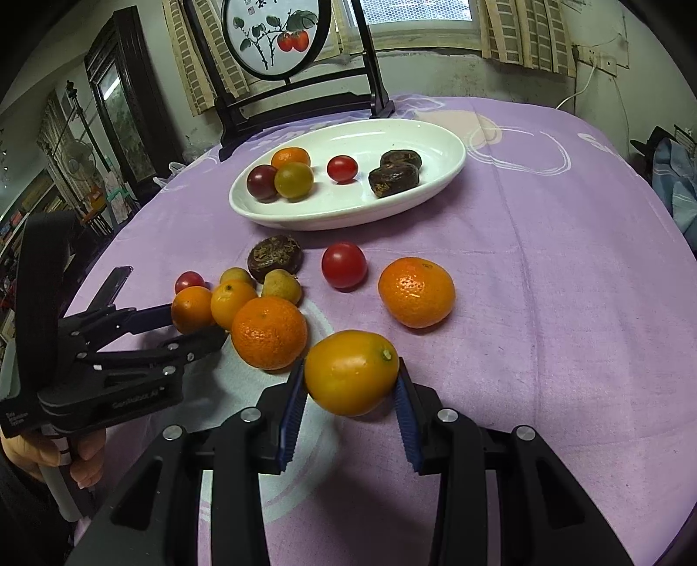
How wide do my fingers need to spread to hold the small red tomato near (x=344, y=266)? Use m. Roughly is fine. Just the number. 0.03
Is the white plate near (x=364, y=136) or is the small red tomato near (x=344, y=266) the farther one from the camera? white plate
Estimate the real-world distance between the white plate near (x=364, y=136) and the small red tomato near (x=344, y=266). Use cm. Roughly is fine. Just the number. 26
